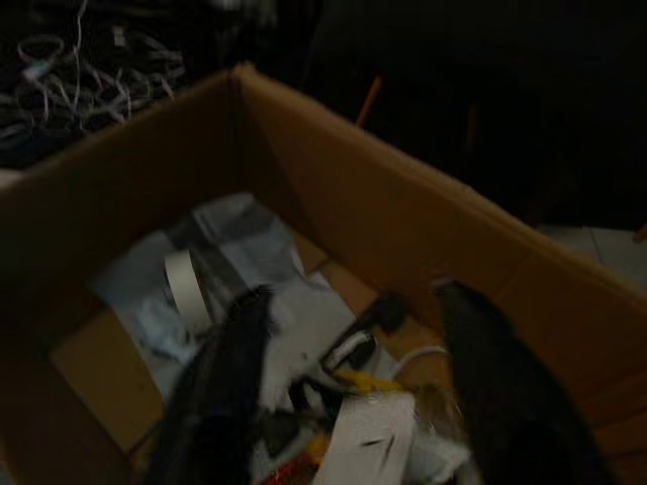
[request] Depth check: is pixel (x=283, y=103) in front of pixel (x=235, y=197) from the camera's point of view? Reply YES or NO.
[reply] YES
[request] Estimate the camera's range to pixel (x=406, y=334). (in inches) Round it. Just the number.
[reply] 14
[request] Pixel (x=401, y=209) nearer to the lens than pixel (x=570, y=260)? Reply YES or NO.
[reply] NO
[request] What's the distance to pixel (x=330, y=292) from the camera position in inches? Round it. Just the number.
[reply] 14
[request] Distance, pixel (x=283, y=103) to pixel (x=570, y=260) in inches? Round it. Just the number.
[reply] 8
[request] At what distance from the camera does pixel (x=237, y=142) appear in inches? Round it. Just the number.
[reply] 15
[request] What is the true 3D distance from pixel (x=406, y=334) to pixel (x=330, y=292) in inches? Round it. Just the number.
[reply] 3
